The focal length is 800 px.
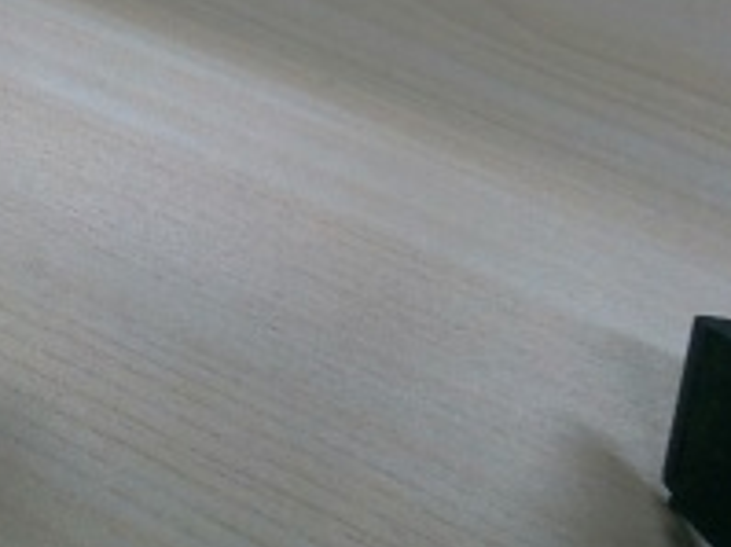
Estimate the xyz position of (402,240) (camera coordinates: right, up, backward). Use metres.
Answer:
(0.007, 0.007, -0.175)

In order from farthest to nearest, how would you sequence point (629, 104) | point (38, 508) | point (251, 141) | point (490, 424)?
point (629, 104)
point (251, 141)
point (490, 424)
point (38, 508)

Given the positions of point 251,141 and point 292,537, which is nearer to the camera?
point 292,537

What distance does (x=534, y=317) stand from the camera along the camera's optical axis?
0.559 ft

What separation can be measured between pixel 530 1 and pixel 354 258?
9.3 cm

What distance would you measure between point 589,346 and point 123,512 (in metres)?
0.10

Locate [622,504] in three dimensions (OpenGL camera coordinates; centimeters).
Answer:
(4.1, -3.8, -14.1)

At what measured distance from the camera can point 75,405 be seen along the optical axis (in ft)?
0.47

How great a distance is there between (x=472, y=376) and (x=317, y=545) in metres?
0.04

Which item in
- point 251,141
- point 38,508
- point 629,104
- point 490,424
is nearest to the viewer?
point 38,508

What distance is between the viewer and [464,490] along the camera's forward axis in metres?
0.15

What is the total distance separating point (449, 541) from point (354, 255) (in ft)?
0.20

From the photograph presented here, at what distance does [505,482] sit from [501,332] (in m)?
0.03

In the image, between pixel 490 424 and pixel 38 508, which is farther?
pixel 490 424

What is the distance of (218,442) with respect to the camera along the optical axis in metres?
0.15

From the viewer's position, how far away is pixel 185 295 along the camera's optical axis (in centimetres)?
16.0

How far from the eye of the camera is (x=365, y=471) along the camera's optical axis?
14.8 cm

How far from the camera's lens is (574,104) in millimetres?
205

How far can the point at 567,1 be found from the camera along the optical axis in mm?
221

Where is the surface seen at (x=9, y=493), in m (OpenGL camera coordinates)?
(-0.064, -0.040, -0.134)

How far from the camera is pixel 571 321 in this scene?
17.1 cm

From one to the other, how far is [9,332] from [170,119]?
2.47 inches

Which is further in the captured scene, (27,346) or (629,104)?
(629,104)
